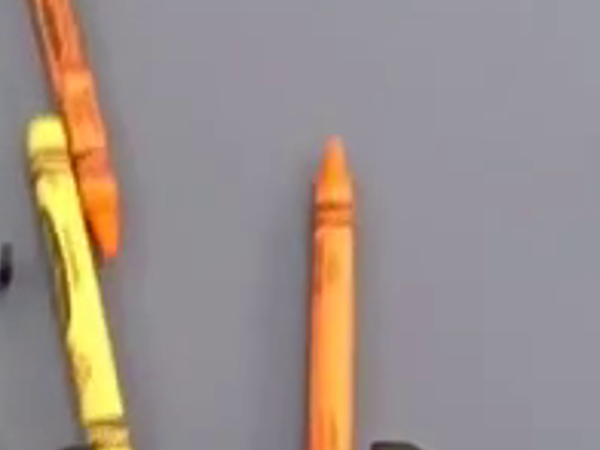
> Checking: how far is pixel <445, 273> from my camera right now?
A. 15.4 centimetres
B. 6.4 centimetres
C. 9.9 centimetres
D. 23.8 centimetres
D
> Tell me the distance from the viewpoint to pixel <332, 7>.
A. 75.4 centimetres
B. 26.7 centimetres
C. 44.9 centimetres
B
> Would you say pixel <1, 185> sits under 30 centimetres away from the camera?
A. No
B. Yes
B
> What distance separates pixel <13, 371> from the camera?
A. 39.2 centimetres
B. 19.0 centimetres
B
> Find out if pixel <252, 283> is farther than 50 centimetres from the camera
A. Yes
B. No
B
